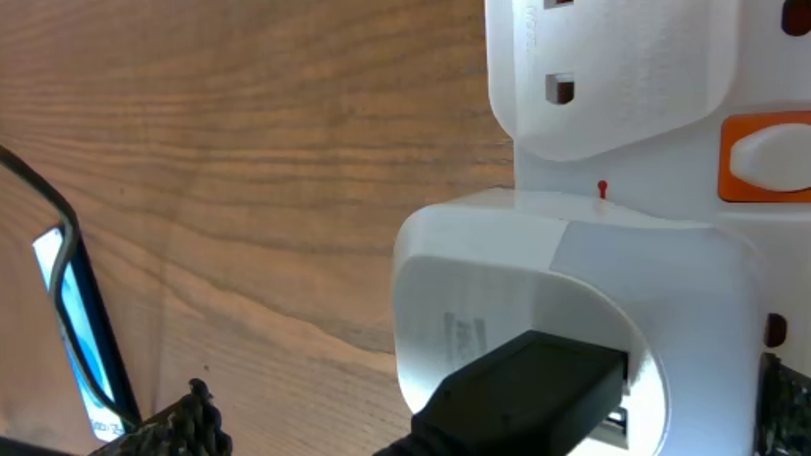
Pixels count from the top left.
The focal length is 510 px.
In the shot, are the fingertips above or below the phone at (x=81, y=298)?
below

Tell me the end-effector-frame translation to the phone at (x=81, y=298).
25.3 centimeters left, then 10.8 centimeters down, then 21.7 centimeters forward

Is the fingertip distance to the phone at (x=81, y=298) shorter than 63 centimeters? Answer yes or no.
yes

